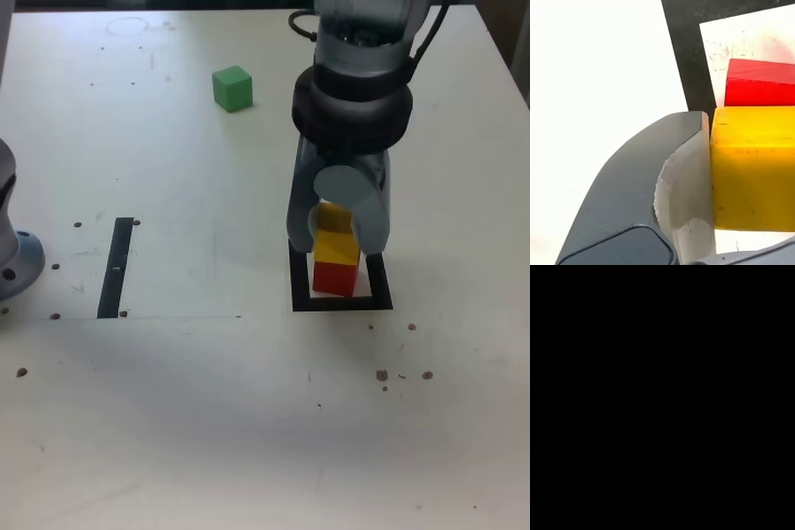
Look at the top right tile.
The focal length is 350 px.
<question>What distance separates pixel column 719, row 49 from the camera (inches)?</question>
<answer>7.8 inches, roughly.</answer>
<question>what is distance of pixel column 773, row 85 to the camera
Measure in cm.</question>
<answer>It's about 15.8 centimeters away.</answer>
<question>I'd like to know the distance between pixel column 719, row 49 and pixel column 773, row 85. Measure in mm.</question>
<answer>They're about 51 millimeters apart.</answer>
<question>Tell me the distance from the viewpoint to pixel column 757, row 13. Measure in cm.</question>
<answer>18.5 centimeters or so.</answer>
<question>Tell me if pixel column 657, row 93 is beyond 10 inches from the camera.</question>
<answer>no</answer>
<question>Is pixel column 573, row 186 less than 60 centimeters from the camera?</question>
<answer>yes</answer>
